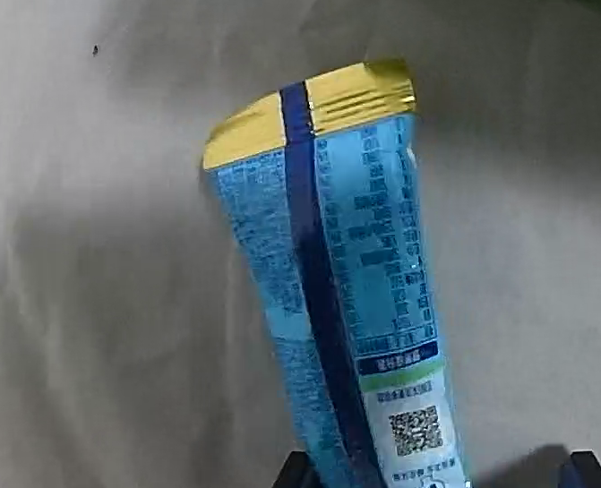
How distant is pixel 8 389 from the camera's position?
12.0cm

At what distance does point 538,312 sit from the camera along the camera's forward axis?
94 millimetres

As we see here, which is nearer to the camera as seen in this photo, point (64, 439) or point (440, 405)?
point (440, 405)

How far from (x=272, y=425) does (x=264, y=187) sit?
0.047 metres

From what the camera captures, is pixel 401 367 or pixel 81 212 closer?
pixel 401 367

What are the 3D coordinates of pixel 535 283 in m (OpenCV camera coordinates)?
(0.043, 0.007, 0.094)

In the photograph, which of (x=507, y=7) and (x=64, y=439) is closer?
(x=507, y=7)

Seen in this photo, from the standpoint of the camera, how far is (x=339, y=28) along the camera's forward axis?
0.335 feet

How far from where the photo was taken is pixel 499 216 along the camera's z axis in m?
0.096

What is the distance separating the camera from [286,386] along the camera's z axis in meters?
0.107

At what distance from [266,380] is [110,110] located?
66 millimetres

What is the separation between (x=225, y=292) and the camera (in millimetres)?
109

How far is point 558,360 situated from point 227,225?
0.228 feet

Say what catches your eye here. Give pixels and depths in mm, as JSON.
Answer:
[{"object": "long blue sachet", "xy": [359, 373], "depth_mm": 96}]

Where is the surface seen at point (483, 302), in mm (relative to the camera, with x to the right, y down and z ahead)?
(34, 11, 97)

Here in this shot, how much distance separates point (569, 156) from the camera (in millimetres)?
93

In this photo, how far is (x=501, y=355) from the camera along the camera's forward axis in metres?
0.096

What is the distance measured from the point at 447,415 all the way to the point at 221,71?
0.080m
